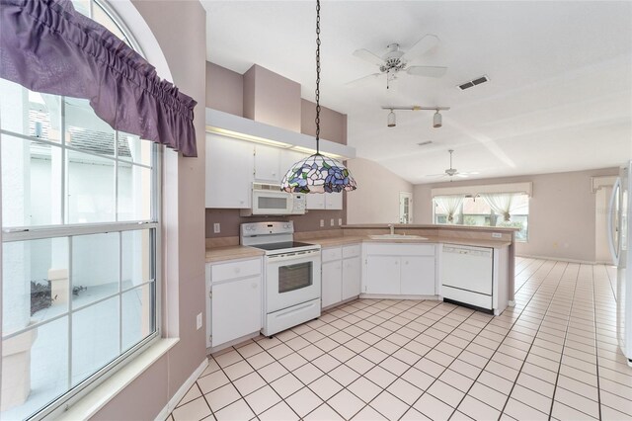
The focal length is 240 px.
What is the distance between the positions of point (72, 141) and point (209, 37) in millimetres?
1824

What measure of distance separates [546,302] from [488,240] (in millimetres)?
1296

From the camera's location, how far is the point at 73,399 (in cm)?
110

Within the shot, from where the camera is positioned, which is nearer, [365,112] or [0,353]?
[0,353]

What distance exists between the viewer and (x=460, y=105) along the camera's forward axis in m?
3.63

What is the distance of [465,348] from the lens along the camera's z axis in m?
2.31

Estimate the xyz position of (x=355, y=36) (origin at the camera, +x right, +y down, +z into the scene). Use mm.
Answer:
(379, -1653, 2289)

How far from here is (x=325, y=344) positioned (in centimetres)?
239

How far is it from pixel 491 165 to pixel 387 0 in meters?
6.17

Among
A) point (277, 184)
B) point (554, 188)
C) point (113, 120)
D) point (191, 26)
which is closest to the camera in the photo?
point (113, 120)

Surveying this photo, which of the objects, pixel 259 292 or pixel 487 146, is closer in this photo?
pixel 259 292

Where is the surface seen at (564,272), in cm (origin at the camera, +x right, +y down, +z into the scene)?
(543, 135, 527)

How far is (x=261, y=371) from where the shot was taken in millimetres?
1986

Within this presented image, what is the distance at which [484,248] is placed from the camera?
122 inches

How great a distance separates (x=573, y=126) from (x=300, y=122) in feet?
15.6

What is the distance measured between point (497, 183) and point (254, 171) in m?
7.83

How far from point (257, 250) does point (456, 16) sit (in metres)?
2.77

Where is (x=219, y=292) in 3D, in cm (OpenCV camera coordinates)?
(-86, 73, 217)

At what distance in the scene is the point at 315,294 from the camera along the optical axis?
2896 mm

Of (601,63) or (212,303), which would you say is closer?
(212,303)

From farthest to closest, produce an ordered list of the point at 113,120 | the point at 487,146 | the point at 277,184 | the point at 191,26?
1. the point at 487,146
2. the point at 277,184
3. the point at 191,26
4. the point at 113,120

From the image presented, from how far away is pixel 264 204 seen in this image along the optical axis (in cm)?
284

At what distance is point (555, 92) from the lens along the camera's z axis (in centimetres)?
317
